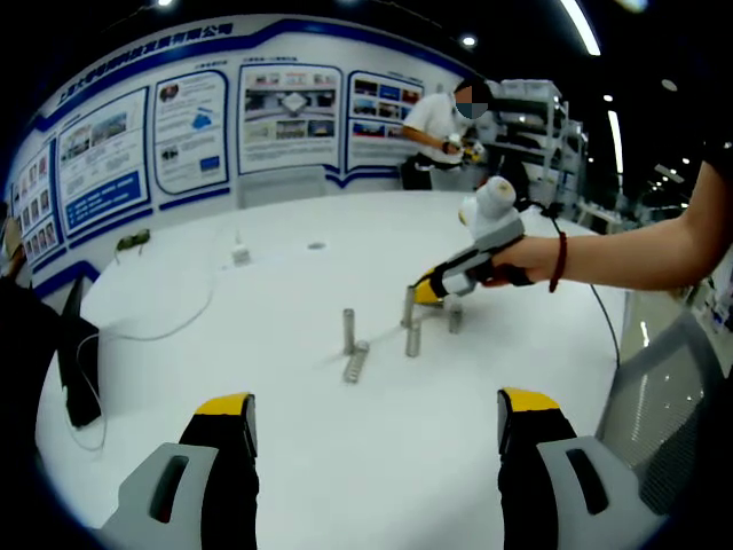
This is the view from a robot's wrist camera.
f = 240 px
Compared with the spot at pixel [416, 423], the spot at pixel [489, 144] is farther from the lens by 1.889m.
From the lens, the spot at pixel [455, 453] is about 0.163m away.
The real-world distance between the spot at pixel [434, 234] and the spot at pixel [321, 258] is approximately 0.333m.
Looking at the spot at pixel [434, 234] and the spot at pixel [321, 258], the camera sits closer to the spot at pixel [321, 258].
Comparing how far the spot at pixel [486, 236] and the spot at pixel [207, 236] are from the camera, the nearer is the spot at pixel [486, 236].
